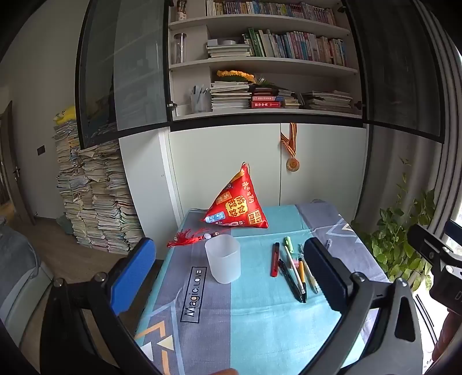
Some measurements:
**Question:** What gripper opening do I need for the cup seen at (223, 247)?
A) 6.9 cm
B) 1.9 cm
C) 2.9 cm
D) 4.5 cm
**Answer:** A) 6.9 cm

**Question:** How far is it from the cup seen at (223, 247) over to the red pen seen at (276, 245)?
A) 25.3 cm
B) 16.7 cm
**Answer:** B) 16.7 cm

